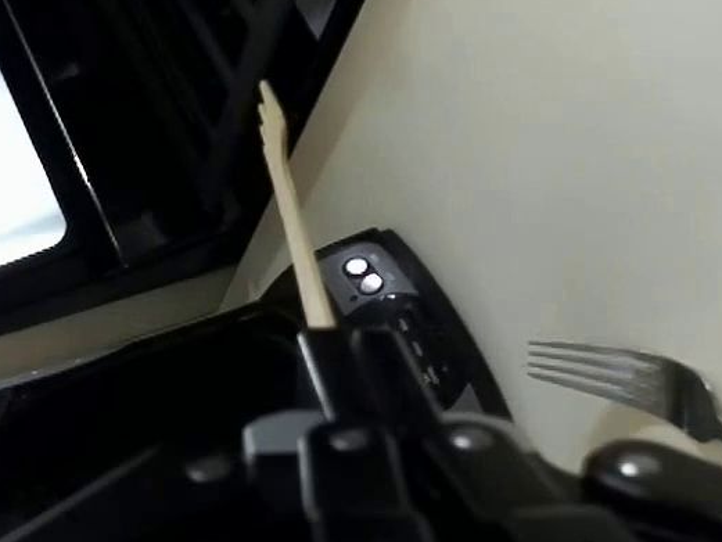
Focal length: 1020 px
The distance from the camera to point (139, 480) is 11.4 cm.
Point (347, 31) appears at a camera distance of 52.7 cm.
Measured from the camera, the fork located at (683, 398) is 39.3 cm away.
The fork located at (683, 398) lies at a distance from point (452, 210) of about 13.9 cm.
